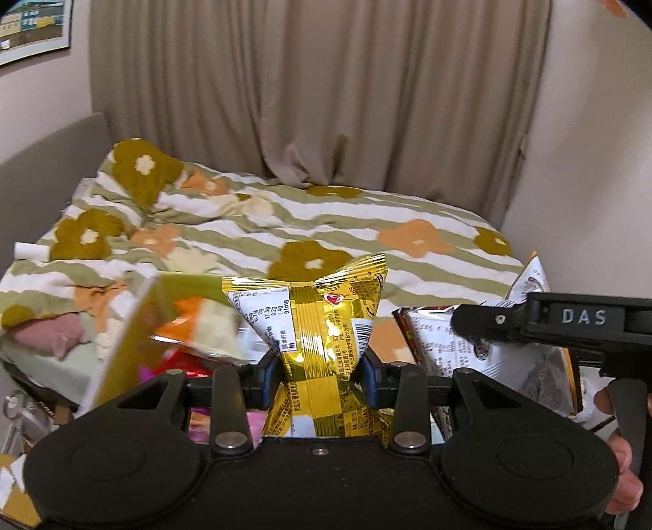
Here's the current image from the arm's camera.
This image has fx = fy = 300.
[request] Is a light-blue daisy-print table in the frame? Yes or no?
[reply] No
[request] distance from camera to the flowered duvet at pixel column 367, row 228, in cm? Round it.
[reply] 107
[request] Give a pixel on the yellow-green packet, and its distance along the optical axis in cm.
[reply] column 316, row 346, 12 centimetres
[request] How much is the distance from pixel column 561, row 191 to the gold snack bag at pixel column 322, row 322, in cm? Round it.
[reply] 131
